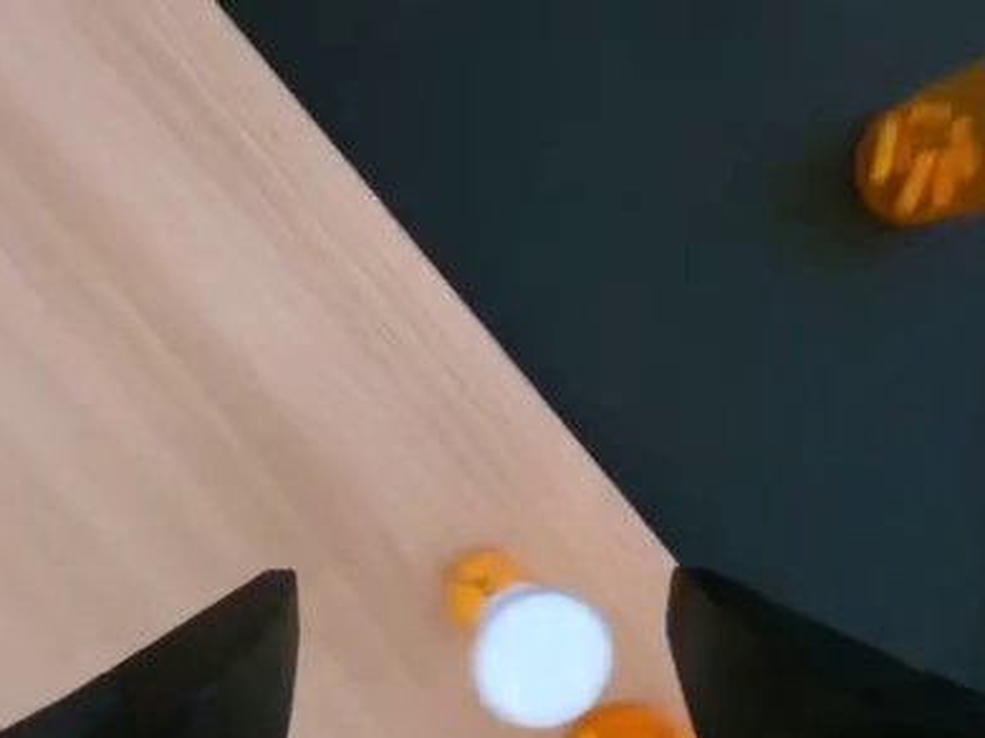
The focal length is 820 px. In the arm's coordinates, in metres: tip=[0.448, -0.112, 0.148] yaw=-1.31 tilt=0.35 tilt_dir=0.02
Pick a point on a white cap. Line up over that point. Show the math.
White cap: at (541, 648)
Where the gripper would land: (412, 522)
Gap right in the image: about 0.018 m
Gap up in the image: about -0.017 m
Image right, in the arm's axes = (cos(yaw), sin(yaw)) = (cos(-1.31), sin(-1.31)) = (0.258, -0.966)
Image up, in the arm's axes = (-sin(yaw), cos(yaw)) = (0.966, 0.258)
Move = gap right * image right + gap up * image up = 0.018 * (0.258, -0.966) + (-0.017) * (0.966, 0.258) = (-0.012, -0.022) m
Goal = tip + move = (0.448, -0.112) + (-0.012, -0.022) = (0.436, -0.134) m
Length of the move = sqrt((-0.012)^2 + (-0.022)^2) = 0.025 m
Lined up to begin with (within 0.02 m)? 0.025 >= 0.02, so no
